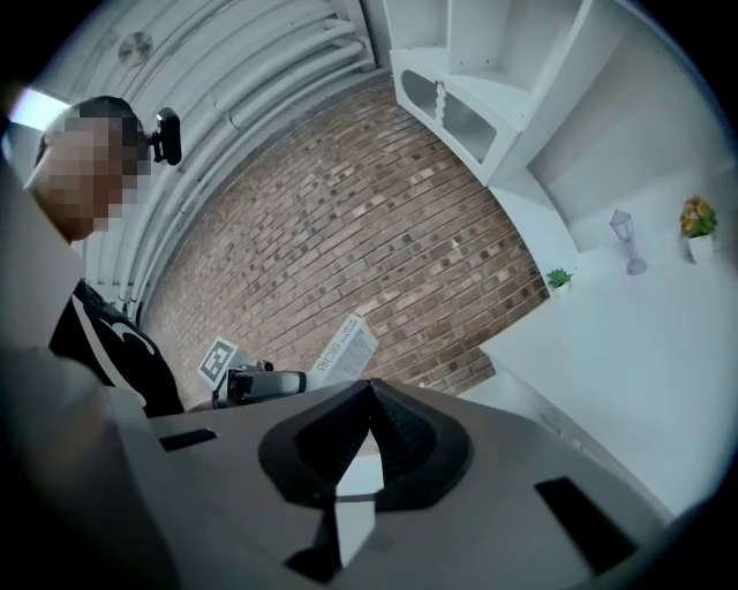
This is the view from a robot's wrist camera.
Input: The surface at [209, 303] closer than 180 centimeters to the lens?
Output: Yep.
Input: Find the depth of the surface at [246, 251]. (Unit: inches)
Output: 36.4 inches.
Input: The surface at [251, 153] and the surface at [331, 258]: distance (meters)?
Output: 1.160 meters.
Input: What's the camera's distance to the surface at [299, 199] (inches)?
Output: 33.6 inches.
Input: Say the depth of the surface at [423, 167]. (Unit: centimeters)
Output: 72.8 centimeters.
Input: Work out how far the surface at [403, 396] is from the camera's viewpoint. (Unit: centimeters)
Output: 8.0 centimeters.
